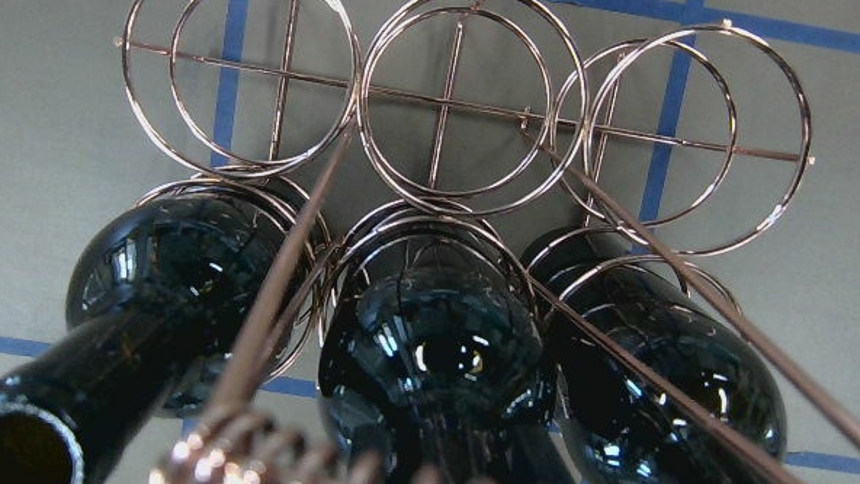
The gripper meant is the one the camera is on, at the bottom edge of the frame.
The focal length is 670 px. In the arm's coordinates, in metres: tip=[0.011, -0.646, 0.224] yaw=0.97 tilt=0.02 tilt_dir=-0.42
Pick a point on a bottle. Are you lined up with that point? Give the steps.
Bottle: pixel (634, 445)
Spot straight below the gripper: (420, 278)
Error right in the image ≈ 0.063 m
Error up in the image ≈ -0.021 m
Image right, in the arm's axes = (cos(yaw), sin(yaw)) = (cos(0.97), sin(0.97)) = (0.565, 0.825)
Image up, in the arm's axes = (-sin(yaw), cos(yaw)) = (-0.825, 0.565)
Move = error right × image right + error up × image up = 0.063 × (0.565, 0.825) + (-0.021) × (-0.825, 0.565) = (0.053, 0.040) m
Target = tip + move = (0.011, -0.646) + (0.053, 0.040) = (0.064, -0.606) m
Distance to move = √(0.053² + 0.040²) = 0.066 m
Lined up (within 0.02 m)? 0.066 ≥ 0.02, so no
